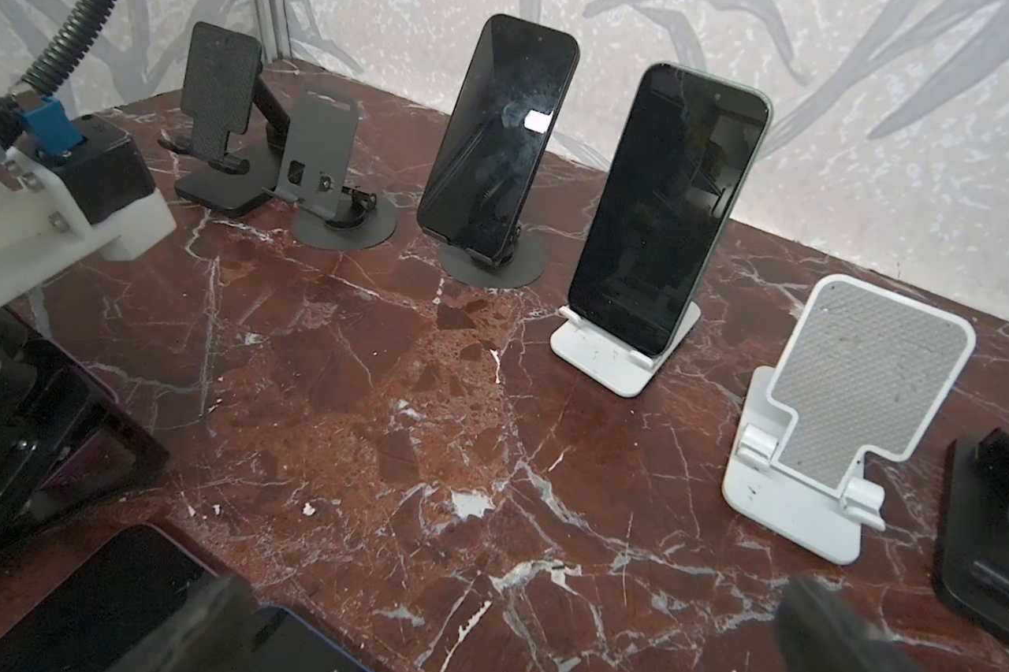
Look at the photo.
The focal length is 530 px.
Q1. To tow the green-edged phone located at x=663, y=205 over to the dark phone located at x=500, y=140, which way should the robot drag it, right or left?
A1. left

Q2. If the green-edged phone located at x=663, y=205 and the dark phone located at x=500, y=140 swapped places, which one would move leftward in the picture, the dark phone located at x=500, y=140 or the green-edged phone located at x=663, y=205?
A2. the green-edged phone

